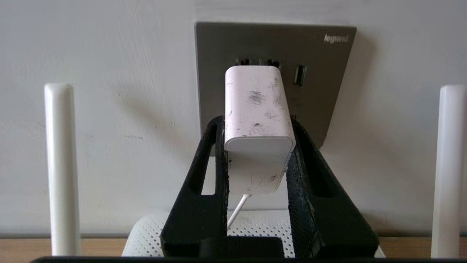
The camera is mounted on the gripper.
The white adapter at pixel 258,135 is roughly 2.8 centimetres across.
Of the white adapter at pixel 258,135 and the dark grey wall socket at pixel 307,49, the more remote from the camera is the dark grey wall socket.
